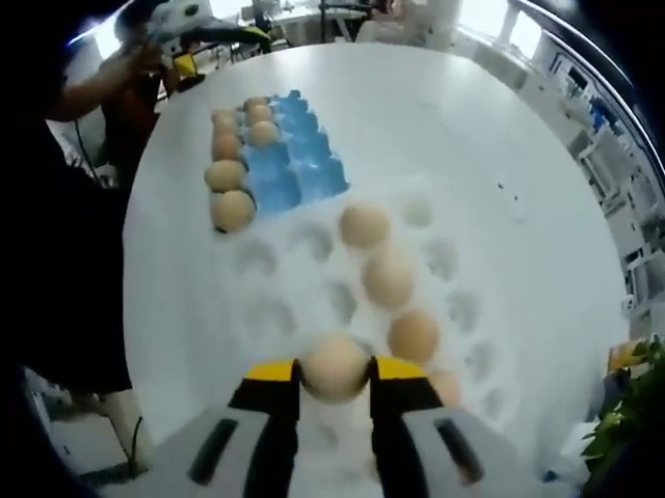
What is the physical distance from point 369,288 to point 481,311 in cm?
12.3

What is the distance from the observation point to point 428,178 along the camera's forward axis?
0.792 feet

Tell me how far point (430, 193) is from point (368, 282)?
0.389 feet

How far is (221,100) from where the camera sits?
12.90 inches

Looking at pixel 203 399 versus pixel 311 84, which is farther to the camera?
pixel 311 84

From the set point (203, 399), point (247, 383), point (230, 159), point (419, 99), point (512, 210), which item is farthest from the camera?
point (419, 99)

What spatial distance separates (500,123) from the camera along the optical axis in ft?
1.040

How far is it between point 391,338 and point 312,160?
0.636ft

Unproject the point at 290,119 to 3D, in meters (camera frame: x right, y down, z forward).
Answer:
(-0.059, -0.179, 0.243)

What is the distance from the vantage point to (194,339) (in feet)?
0.574

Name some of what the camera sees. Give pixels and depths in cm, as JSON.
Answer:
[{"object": "egg", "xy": [334, 366], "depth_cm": 9.8}, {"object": "white tray", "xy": [301, 301], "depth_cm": 16.6}]

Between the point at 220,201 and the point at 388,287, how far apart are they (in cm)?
16.5

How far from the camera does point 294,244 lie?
0.182 metres

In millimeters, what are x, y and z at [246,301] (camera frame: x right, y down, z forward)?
(-73, 38, 167)

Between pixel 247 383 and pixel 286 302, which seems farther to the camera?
pixel 286 302

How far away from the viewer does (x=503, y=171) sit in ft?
0.846

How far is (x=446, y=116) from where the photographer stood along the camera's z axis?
11.77 inches

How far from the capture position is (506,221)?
0.736 ft
